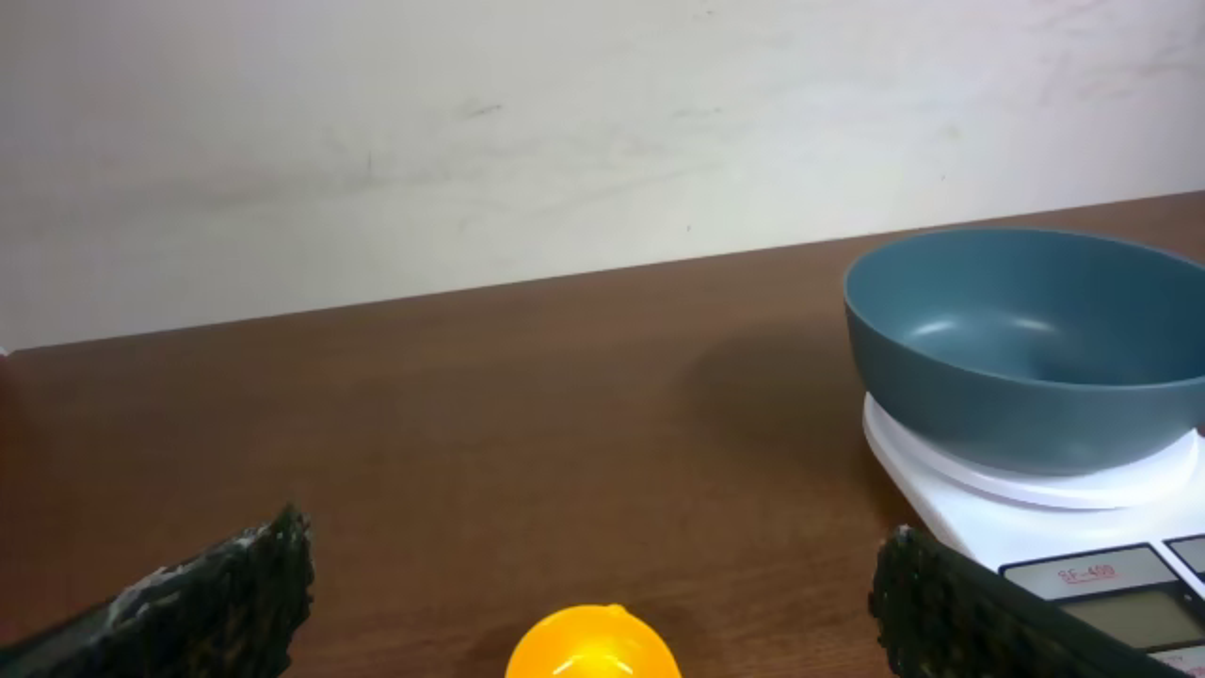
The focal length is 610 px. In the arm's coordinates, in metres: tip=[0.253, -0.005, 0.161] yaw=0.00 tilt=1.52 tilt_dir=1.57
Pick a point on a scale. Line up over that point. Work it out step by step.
Scale: pixel (1089, 537)
Where the gripper would land: below the picture
Offset right in the picture ≈ 0.196 m
Offset up in the picture ≈ 0.122 m
Picture right, in the arm's axes = (cos(yaw), sin(yaw)) = (cos(0.00), sin(0.00)) = (1.000, 0.000)
Picture up, in the arm's axes = (-sin(yaw), cos(yaw)) = (0.000, 1.000)
Move = offset right · picture right + offset up · picture up = 0.196 · (1.000, 0.000) + 0.122 · (0.000, 1.000) = (0.196, 0.122) m
Target = tip + move = (0.253, -0.005) + (0.196, 0.122) = (0.449, 0.117) m
Length of the move = √(0.196² + 0.122²) = 0.231 m
Lined up already (within 0.02 m)? 0.231 ≥ 0.02, so no
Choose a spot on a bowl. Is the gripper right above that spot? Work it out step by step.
Bowl: pixel (1027, 330)
Where the gripper would land: below the picture
Offset right in the picture ≈ 0.240 m
Offset up in the picture ≈ 0.251 m
Picture right, in the arm's axes = (cos(yaw), sin(yaw)) = (cos(0.00), sin(0.00)) = (1.000, 0.000)
Picture up, in the arm's axes = (-sin(yaw), cos(yaw)) = (0.000, 1.000)
Move = offset right · picture right + offset up · picture up = 0.240 · (1.000, 0.000) + 0.251 · (0.000, 1.000) = (0.240, 0.251) m
Target = tip + move = (0.253, -0.005) + (0.240, 0.251) = (0.493, 0.246) m
Length of the move = √(0.240² + 0.251²) = 0.347 m
Lined up (within 0.02 m)? 0.347 ≥ 0.02, so no
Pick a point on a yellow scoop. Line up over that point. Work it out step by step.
Yellow scoop: pixel (588, 641)
Where the gripper would land: below the picture
Offset right in the picture ≈ -0.023 m
Offset up in the picture ≈ 0.086 m
Picture right, in the arm's axes = (cos(yaw), sin(yaw)) = (cos(0.00), sin(0.00)) = (1.000, 0.000)
Picture up, in the arm's axes = (-sin(yaw), cos(yaw)) = (0.000, 1.000)
Move = offset right · picture right + offset up · picture up = -0.023 · (1.000, 0.000) + 0.086 · (0.000, 1.000) = (-0.023, 0.086) m
Target = tip + move = (0.253, -0.005) + (-0.023, 0.086) = (0.230, 0.081) m
Length of the move = √((-0.023)² + 0.086²) = 0.089 m
Lined up already (within 0.02 m)? 0.089 ≥ 0.02, so no
